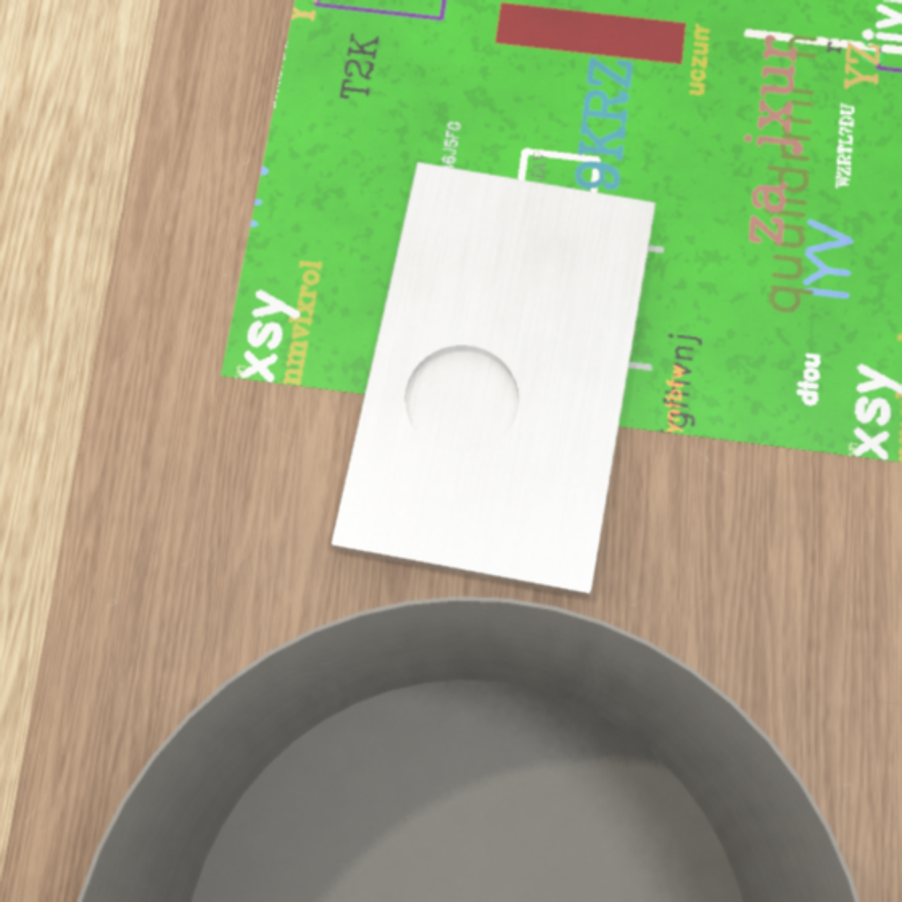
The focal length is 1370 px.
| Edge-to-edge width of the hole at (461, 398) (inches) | 2 |
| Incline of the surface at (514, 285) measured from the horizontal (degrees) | 0 |
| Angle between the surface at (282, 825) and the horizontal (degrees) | 0 |
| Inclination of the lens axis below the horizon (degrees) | 73 |
